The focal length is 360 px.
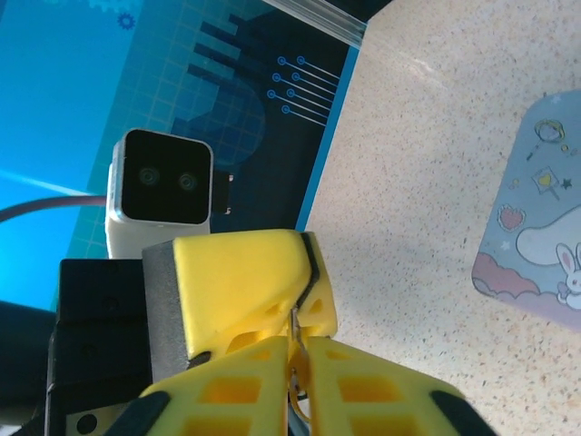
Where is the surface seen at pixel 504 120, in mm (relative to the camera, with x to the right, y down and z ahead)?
(202, -96, 335)

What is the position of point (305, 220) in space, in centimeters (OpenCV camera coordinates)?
(2.9, -0.3, 74.8)

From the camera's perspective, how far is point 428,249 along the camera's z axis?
1.247 feet

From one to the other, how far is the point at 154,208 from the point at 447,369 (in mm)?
289

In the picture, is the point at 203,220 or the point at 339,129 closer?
the point at 203,220

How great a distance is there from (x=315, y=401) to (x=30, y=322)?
0.18 metres

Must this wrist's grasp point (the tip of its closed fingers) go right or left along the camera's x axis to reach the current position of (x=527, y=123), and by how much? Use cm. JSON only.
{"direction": "right", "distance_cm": 14.8}

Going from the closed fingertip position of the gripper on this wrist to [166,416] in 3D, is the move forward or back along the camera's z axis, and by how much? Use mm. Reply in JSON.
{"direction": "back", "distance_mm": 36}

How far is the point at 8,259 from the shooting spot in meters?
0.62

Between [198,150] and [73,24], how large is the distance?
64.3 cm

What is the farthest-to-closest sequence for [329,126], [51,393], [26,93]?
[329,126], [26,93], [51,393]

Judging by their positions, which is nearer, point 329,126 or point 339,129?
point 339,129

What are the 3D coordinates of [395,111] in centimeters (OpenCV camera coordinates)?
(15.2, -16.3, 52.2)

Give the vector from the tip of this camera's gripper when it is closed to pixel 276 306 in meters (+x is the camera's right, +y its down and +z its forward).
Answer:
(-0.005, -0.013, -0.002)

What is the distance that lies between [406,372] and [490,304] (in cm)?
26.9

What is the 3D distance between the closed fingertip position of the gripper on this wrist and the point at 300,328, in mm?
8

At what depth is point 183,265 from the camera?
9.7cm

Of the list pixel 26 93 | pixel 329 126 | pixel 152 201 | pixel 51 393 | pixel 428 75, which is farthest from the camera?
pixel 329 126

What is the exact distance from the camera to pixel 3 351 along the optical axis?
164mm

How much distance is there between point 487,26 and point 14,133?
73.3 centimetres

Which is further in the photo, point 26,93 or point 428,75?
point 26,93

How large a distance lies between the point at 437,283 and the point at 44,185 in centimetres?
66.2

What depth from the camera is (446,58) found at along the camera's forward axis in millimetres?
445

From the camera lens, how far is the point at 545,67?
310mm

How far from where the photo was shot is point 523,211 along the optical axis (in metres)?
0.21

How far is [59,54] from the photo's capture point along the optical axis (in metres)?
0.62

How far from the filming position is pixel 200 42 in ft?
2.27
